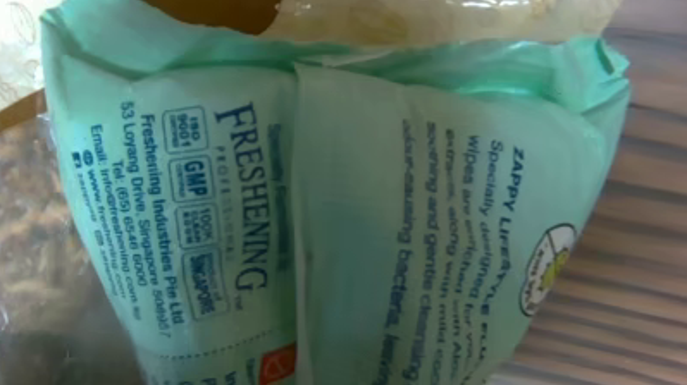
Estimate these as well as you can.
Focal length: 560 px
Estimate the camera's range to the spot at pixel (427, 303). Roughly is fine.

3 in.

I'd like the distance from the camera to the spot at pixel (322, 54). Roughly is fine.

Depth: 4 in.

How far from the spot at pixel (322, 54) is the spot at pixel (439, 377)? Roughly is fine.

I'd say 2 in.

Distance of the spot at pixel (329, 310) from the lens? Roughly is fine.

Around 3 in.

